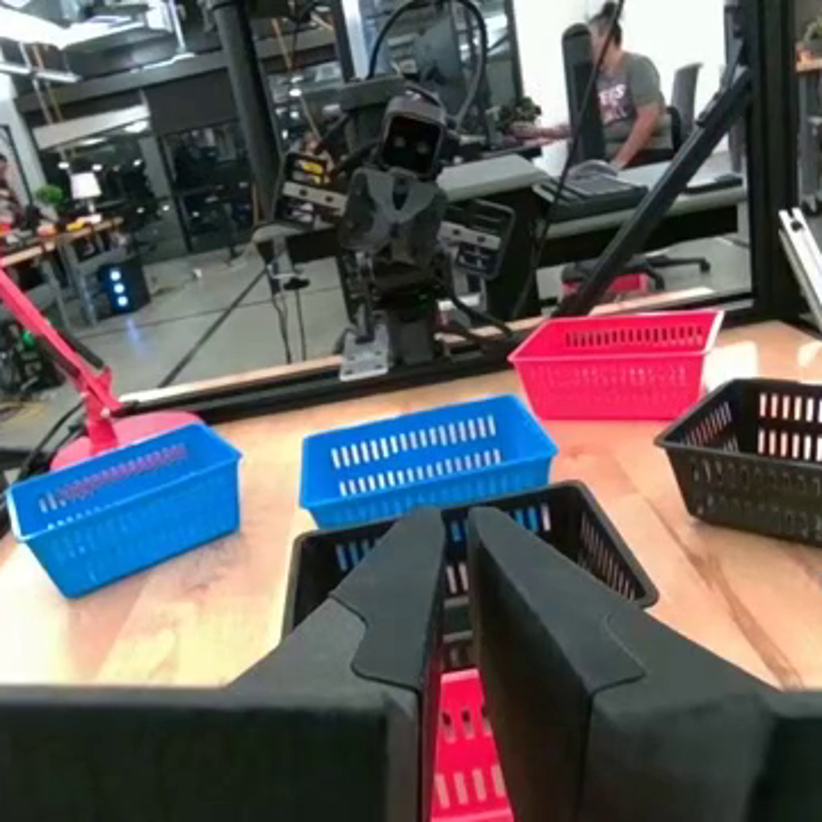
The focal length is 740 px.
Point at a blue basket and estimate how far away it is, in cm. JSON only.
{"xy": [140, 503], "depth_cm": 48.8}
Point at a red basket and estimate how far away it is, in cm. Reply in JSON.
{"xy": [608, 366], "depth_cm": 56.7}
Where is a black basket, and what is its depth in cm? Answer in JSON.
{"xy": [555, 510], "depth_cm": 38.7}
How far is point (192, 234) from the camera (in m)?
4.644
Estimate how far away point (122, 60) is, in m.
4.212
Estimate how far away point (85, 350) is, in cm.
67.4
